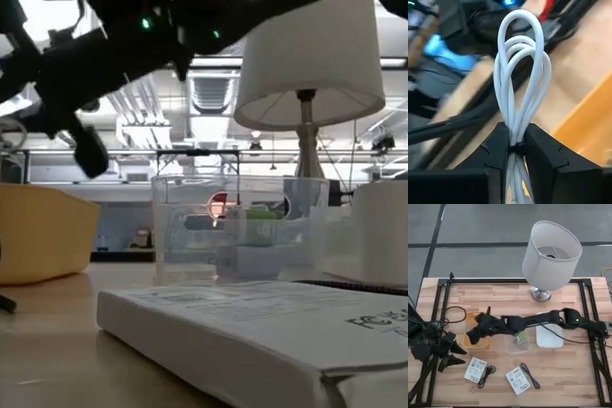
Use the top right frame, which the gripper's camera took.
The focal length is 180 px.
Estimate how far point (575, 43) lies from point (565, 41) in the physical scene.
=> 2.2 centimetres
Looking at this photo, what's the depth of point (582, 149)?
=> 22.2 centimetres
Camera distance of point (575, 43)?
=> 31.1 centimetres
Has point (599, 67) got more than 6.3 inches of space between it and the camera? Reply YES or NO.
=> YES
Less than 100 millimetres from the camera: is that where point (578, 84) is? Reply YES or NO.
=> NO
